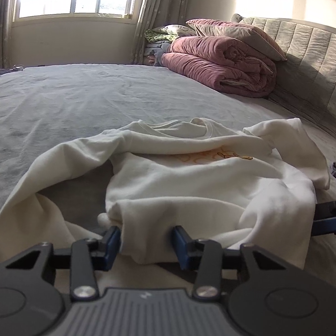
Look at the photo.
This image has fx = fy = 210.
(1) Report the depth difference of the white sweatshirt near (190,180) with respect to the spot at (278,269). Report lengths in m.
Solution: roughly 0.162 meters
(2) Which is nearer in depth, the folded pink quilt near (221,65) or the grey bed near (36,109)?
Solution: the grey bed
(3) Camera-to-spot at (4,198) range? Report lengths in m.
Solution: roughly 0.174 meters
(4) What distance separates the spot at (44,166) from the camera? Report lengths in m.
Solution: roughly 0.166 meters
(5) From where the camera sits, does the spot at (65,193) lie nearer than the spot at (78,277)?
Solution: no
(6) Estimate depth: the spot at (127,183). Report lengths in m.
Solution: roughly 0.212 meters
